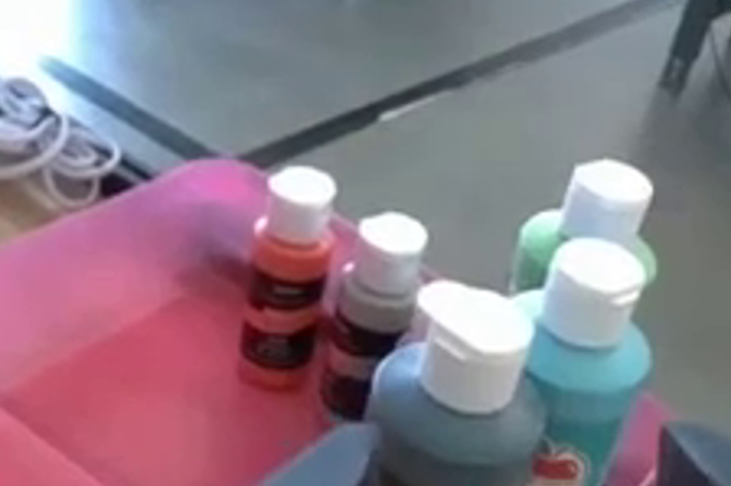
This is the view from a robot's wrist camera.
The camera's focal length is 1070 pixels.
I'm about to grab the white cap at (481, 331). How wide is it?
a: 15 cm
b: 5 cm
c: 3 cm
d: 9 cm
c: 3 cm
